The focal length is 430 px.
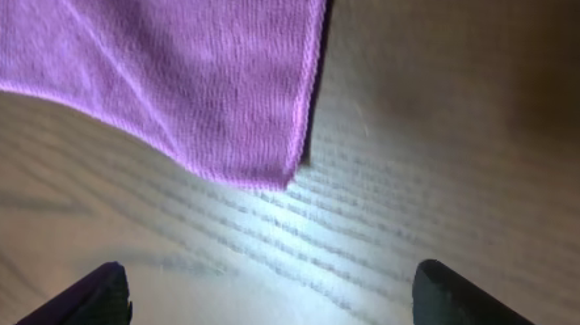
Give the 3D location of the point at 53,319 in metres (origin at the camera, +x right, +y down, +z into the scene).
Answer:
(-0.038, 0.025, 0.067)

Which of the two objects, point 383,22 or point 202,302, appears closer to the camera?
point 383,22

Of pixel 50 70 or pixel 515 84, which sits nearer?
pixel 515 84

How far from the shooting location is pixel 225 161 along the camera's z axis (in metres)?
0.16

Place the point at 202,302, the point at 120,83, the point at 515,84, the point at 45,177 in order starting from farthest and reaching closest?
the point at 45,177 → the point at 202,302 → the point at 120,83 → the point at 515,84

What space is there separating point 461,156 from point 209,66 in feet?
0.30

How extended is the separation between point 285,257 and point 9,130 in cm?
16.5

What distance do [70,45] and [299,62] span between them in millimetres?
109

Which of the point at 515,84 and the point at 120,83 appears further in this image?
the point at 120,83

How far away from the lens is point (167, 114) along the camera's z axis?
0.16 m

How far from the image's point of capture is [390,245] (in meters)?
0.15

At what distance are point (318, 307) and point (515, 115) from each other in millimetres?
100

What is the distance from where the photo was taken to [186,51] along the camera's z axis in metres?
0.16

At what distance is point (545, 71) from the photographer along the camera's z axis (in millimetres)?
121

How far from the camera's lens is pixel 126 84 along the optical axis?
17.1cm

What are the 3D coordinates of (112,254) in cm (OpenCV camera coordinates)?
(-8.9, 4.6, 21.0)

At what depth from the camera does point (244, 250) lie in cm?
17.8

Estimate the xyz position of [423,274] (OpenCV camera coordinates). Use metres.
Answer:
(0.028, 0.024, 0.093)

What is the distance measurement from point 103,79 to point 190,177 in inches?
2.24

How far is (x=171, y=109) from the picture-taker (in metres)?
0.16

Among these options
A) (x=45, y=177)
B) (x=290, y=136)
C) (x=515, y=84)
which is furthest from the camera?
(x=45, y=177)

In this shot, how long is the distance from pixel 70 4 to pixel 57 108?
5.9 cm

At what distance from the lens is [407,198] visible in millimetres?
146
